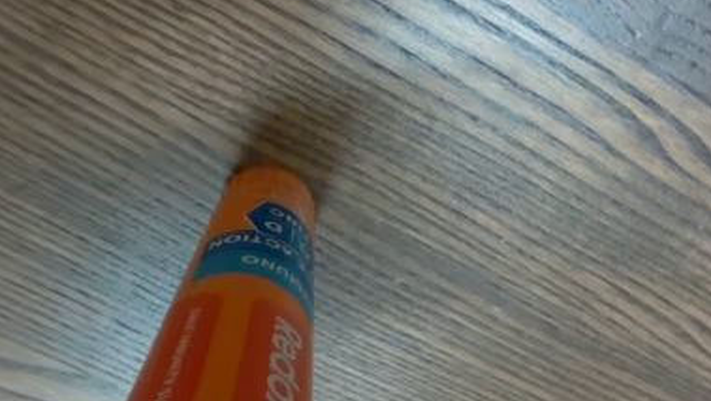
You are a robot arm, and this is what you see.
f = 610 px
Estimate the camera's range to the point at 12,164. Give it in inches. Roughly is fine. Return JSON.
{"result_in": 7}
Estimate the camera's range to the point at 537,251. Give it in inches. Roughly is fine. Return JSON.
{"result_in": 7}
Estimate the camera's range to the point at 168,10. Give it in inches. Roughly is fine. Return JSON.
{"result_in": 6}
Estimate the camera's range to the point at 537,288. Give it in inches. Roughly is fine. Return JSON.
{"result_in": 7}
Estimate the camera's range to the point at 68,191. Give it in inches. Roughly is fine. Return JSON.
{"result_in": 7}
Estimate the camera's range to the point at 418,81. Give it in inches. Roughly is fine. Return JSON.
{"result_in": 7}
